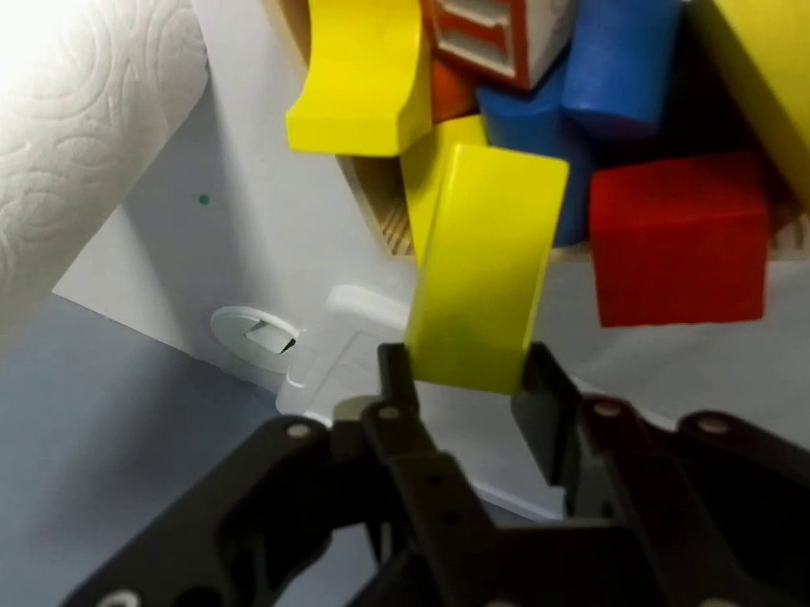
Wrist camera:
Cutting the photo along a vertical line between the yellow block near (500,203) and the paper towel roll near (1,106), which half, left or right, would the paper towel roll near (1,106) end up in?
Answer: left
Sorting the paper towel roll near (1,106) and the yellow block near (500,203) by pixel row counted from the top, largest first, which ends up first in the list: the yellow block near (500,203) or the paper towel roll near (1,106)?
Answer: the yellow block
Which side of the frame, right or left, would you cut away to lose the yellow block near (500,203) while keeping the red block near (676,209)?
Answer: left
In a top-to-bottom list of what's in the photo, would the paper towel roll near (1,106) be placed ahead of the yellow block near (500,203)?
Answer: yes
Between the red block near (676,209) and the paper towel roll near (1,106), which has the smaller pixel column number, counting from the image's left edge: the paper towel roll near (1,106) or the red block near (676,209)?
Answer: the paper towel roll
